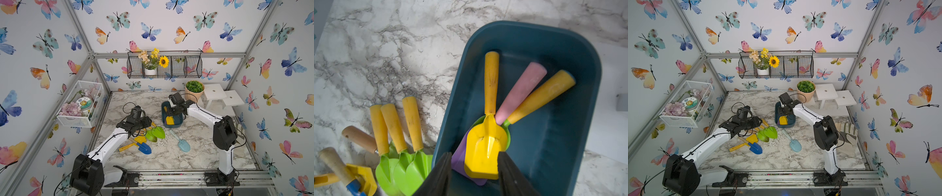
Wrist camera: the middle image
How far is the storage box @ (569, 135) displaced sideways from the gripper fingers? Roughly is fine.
Right: 12 cm.
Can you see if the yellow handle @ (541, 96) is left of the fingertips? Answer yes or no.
No.
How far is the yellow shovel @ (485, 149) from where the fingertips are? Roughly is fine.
About 8 cm.
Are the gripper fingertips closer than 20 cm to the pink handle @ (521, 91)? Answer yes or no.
Yes.
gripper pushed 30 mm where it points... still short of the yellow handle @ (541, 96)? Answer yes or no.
Yes.
